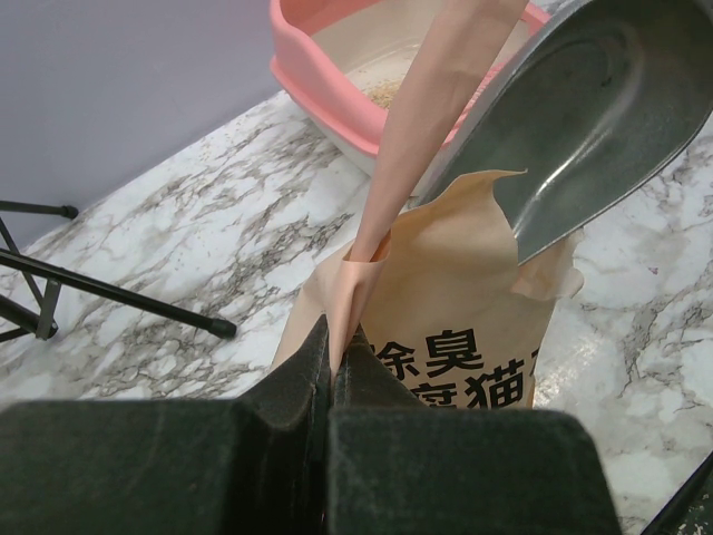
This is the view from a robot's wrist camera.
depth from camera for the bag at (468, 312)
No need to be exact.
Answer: 16 cm
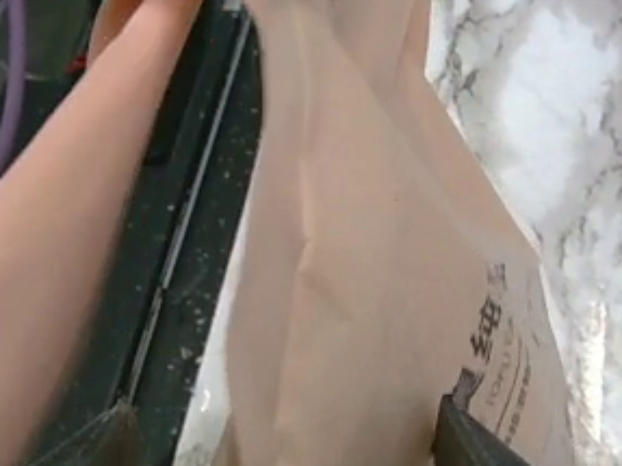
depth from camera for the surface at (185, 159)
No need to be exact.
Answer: 45 cm
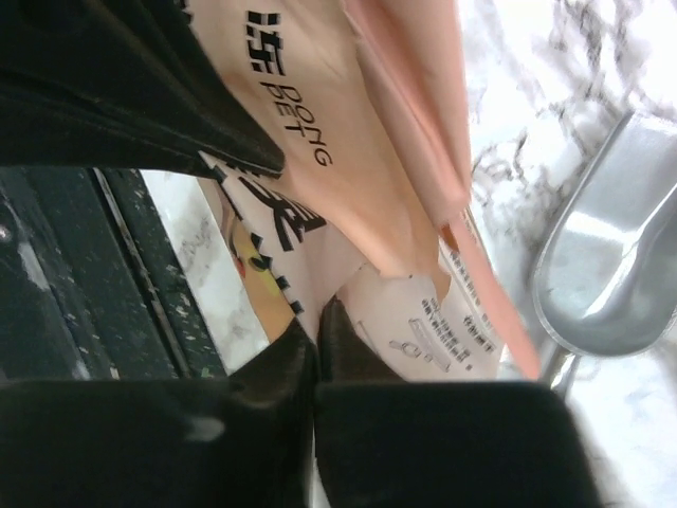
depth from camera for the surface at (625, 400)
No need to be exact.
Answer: 27 cm
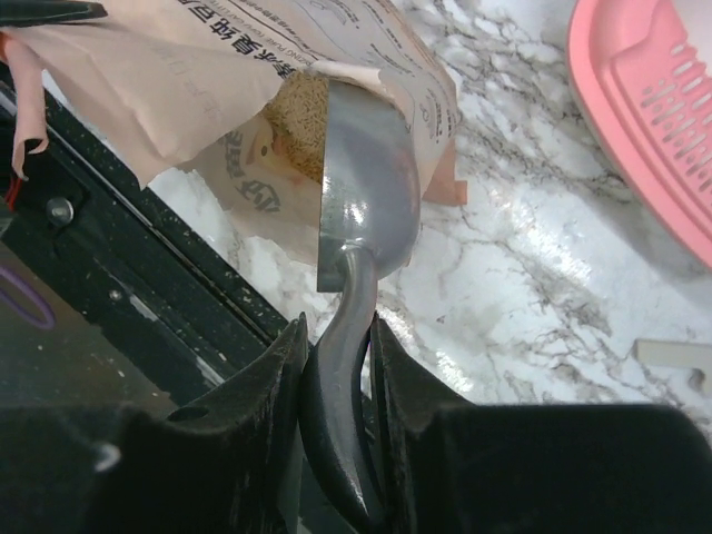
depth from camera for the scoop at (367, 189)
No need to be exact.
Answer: 16 cm
